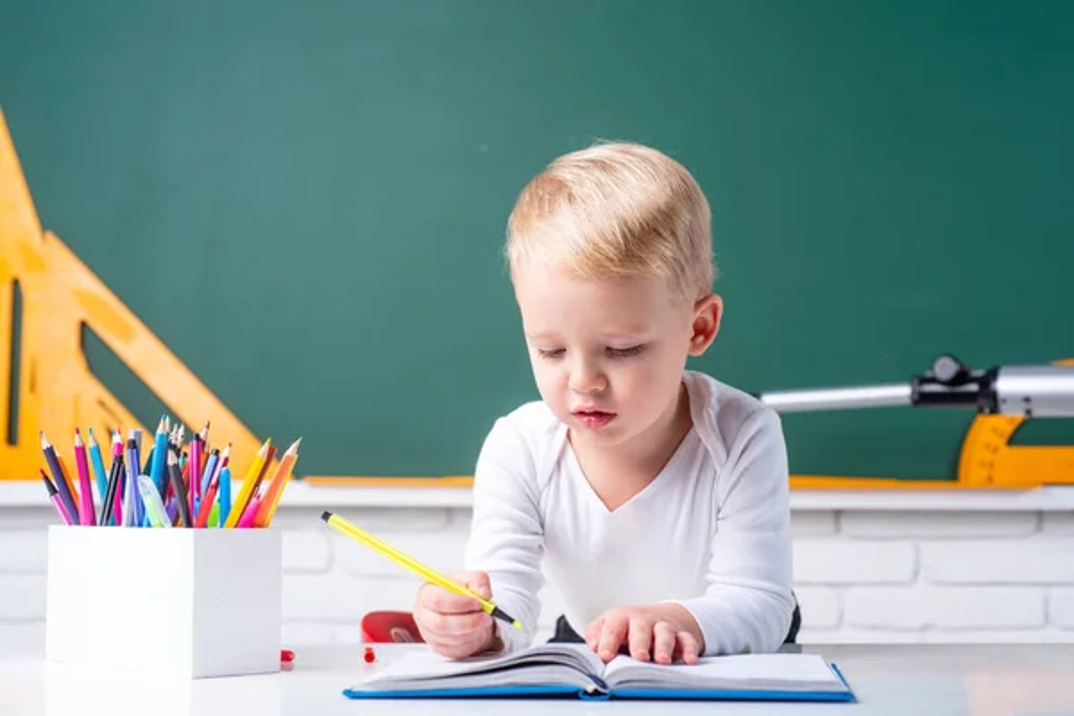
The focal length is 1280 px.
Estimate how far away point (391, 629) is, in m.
1.238
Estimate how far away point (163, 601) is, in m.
0.841
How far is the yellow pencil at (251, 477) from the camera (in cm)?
86.5
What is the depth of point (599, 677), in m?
0.715
